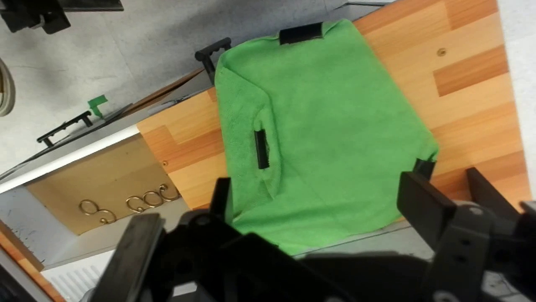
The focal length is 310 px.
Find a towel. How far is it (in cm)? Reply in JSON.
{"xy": [310, 90], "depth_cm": 33.5}
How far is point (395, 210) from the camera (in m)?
0.376
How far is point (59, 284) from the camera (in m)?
0.549
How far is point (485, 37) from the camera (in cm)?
29.0
